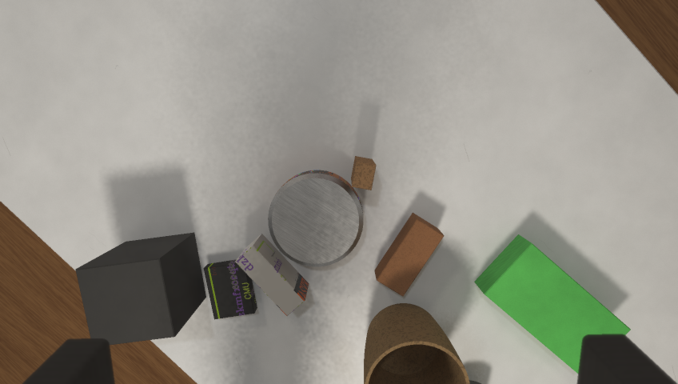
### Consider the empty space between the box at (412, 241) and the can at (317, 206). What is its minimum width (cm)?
3.3 centimeters

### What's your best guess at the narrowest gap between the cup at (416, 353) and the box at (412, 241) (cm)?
1.5 centimeters

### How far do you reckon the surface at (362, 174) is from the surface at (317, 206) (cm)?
5.7 centimeters

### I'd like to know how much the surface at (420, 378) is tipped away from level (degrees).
84 deg

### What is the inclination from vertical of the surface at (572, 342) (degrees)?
90 deg

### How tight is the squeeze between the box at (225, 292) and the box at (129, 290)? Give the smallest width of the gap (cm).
0.7 centimeters

